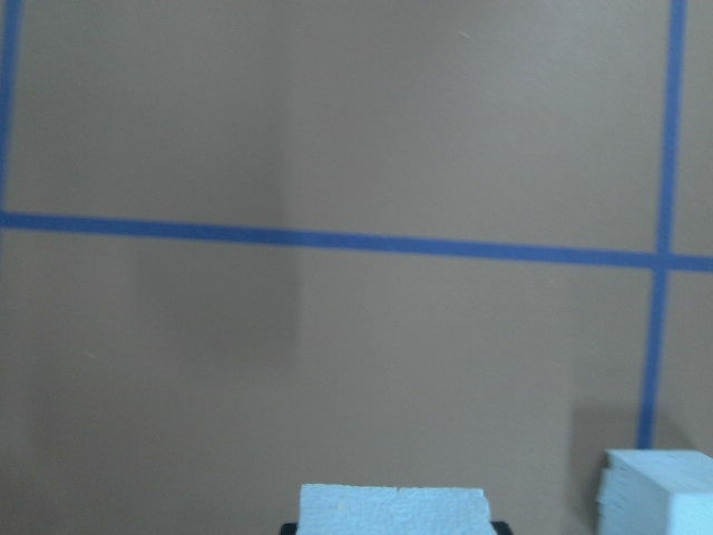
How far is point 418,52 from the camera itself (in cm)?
31.1

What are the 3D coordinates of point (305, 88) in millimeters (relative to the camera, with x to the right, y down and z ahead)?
(-30, -108, 309)

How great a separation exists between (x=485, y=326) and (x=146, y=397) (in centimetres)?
20.8

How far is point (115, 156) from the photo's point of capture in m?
0.306

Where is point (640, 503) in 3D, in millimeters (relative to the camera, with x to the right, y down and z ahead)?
(163, 134, 296)

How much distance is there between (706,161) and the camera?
31.7 cm

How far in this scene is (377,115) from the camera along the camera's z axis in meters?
0.311

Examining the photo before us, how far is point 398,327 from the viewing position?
1.028 feet

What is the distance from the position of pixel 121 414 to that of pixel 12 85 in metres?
0.205

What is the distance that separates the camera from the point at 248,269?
0.310 m

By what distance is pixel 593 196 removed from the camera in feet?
1.034

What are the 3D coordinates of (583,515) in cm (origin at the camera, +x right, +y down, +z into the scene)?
(14.0, 15.2, 31.9)

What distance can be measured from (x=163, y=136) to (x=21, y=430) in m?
0.195

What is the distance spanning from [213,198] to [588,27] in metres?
0.250

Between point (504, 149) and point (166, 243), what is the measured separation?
0.210m

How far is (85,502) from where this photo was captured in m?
0.309

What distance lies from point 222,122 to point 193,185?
42mm

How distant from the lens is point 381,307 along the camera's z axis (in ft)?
1.026
